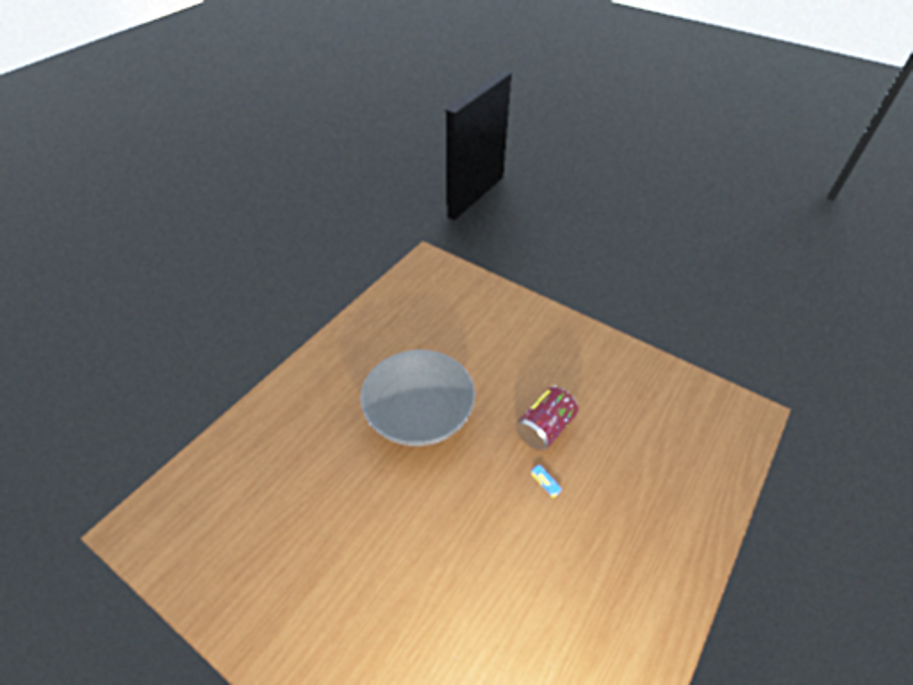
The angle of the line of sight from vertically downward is 41 deg.
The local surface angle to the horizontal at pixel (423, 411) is 0 deg.
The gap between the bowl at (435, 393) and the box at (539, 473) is 14.9 centimetres.
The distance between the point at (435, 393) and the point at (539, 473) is 26.7 centimetres.
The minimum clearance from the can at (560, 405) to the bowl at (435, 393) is 8.7 centimetres.
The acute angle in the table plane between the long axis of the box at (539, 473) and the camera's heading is 37 deg.
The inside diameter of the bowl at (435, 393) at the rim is 21.3 centimetres.
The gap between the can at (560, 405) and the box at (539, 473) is 2.9 centimetres.
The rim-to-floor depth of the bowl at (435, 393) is 6.1 centimetres.
